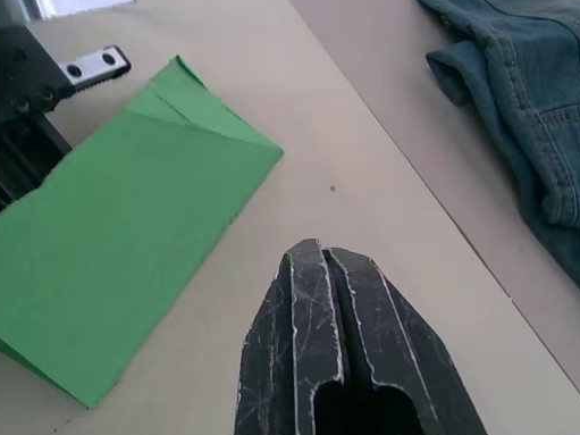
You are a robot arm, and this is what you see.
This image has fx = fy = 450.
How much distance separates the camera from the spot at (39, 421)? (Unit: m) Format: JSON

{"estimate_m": 0.149}

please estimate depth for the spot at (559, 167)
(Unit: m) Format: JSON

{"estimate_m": 0.284}

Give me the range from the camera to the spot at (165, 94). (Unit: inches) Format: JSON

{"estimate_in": 8.2}

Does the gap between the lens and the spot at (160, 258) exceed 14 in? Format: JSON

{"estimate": false}

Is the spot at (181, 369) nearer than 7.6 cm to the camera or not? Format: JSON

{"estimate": false}

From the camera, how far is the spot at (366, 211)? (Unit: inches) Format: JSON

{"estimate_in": 9.9}

